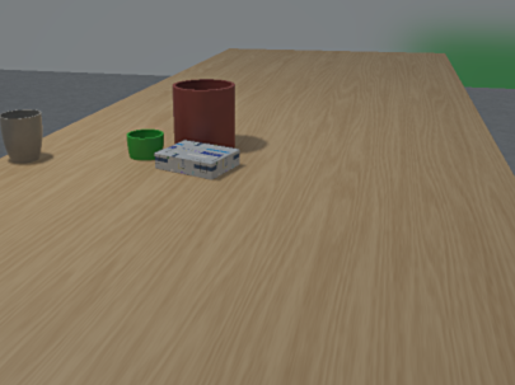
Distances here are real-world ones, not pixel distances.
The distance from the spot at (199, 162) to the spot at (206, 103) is 99 millimetres.
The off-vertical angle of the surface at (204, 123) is 0 degrees.
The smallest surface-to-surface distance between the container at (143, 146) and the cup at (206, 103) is 20 millimetres.
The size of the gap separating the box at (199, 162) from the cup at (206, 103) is 6 millimetres.
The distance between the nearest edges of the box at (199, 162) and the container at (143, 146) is 18 millimetres.
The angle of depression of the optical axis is 21 degrees.
